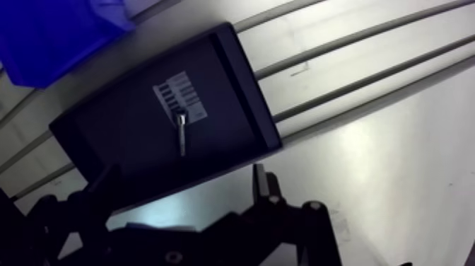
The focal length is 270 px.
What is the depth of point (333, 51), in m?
0.244
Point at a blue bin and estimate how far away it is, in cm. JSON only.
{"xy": [55, 30], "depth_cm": 21.3}
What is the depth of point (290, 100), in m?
0.267
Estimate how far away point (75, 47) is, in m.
0.215
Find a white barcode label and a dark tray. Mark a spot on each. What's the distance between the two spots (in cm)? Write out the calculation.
White barcode label: pixel (175, 93), depth ~ 25.1 cm
Dark tray: pixel (116, 130), depth ~ 26.6 cm
Difference across the image ~ 7.7 cm
Depth difference = 26.6 - 25.1 = 1.5 cm
Straight-line distance = sqrt(difference across the image**2 + depth difference**2) = sqrt(7.7**2 + 1.5**2) = 7.8 cm
